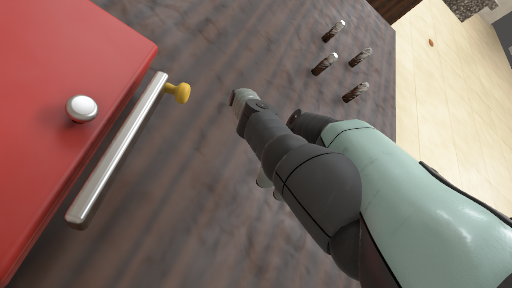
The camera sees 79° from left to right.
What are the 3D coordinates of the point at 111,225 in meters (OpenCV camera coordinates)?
(-0.124, 0.070, 0.265)

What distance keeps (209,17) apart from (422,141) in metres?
2.672

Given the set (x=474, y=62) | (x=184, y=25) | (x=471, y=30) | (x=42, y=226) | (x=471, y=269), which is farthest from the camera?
(x=471, y=30)

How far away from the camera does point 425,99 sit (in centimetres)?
313.7

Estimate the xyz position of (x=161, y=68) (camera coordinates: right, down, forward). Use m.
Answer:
(-0.112, -0.090, 0.367)

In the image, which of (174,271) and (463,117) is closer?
(174,271)

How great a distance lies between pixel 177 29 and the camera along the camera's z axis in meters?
0.410

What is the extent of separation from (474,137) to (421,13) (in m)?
2.118

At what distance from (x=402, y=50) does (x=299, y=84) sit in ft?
11.023

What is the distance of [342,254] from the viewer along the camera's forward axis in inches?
3.64

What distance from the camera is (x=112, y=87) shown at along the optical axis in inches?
9.67

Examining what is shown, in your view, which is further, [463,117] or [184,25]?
[463,117]

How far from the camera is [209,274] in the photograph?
0.296 metres

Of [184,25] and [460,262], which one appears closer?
[460,262]

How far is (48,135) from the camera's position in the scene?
0.205m

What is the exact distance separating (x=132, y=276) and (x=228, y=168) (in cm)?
15.0

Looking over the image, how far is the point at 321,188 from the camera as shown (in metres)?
0.101

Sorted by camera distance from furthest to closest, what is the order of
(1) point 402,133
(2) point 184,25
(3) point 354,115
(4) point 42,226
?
(1) point 402,133 → (3) point 354,115 → (2) point 184,25 → (4) point 42,226

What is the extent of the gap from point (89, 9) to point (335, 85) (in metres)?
0.435

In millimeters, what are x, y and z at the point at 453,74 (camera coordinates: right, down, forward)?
(2645, -931, 4147)

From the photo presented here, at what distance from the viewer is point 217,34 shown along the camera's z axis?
17.80 inches

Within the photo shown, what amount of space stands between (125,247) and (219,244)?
0.298 ft

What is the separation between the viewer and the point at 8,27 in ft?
0.719
